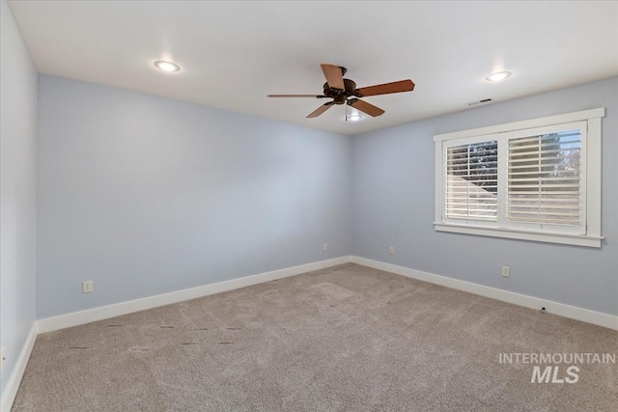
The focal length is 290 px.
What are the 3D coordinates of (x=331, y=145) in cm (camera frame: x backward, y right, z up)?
(-515, 41, 109)

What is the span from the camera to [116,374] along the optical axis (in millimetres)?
2092

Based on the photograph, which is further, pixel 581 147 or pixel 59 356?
pixel 581 147

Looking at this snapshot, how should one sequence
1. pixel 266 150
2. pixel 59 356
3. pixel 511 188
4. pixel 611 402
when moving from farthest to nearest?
pixel 266 150 → pixel 511 188 → pixel 59 356 → pixel 611 402

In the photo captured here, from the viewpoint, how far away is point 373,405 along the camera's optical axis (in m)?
1.79

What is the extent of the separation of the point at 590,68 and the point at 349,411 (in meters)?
3.51

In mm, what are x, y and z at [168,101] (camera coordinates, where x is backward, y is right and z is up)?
(-3398, -1663, 1234)

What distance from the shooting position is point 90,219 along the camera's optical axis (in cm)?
294

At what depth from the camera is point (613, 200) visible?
278cm

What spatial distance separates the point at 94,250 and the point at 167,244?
27.7 inches

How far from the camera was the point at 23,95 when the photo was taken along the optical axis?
2.17 m

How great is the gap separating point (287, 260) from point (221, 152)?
6.33ft

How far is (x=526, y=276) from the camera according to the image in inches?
132

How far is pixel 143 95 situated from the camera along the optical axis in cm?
322

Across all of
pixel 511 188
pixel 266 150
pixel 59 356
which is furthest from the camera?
pixel 266 150

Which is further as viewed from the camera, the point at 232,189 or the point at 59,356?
the point at 232,189

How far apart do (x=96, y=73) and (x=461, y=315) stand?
4402mm

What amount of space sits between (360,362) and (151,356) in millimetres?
1687

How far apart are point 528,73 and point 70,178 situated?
4527 millimetres

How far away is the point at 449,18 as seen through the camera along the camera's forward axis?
187 centimetres

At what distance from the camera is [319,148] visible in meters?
4.97

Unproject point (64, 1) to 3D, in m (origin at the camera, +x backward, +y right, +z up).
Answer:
(-1.72, -1.47, 1.23)

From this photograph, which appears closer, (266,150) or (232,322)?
(232,322)
